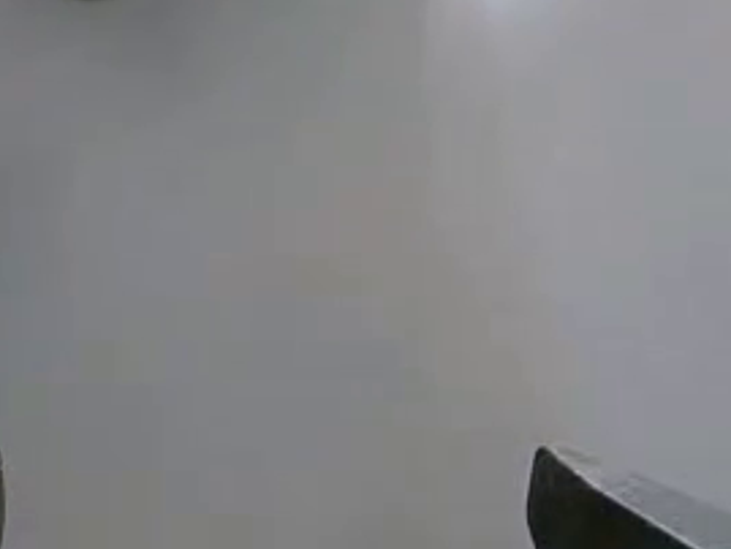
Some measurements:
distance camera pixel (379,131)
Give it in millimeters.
294 millimeters
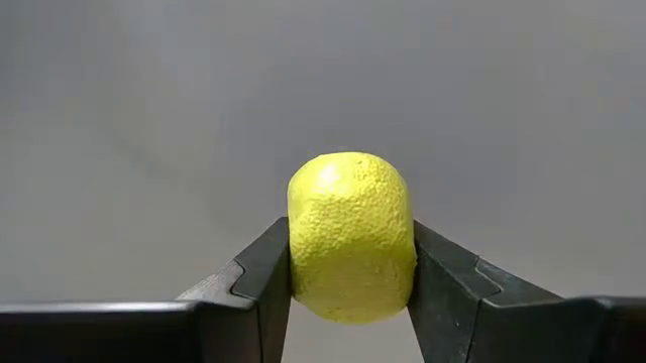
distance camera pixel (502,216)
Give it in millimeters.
147 millimeters
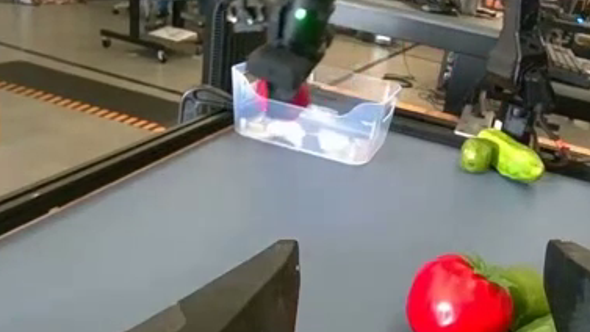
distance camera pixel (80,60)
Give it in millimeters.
4049 millimeters
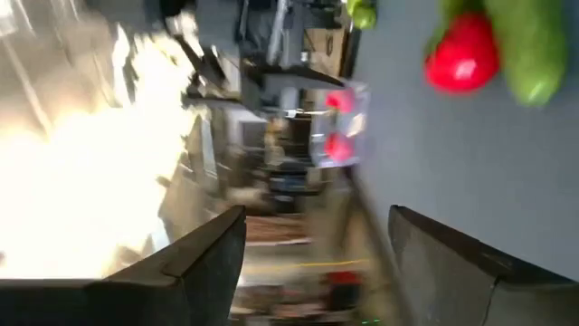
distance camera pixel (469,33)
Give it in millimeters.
247 millimeters
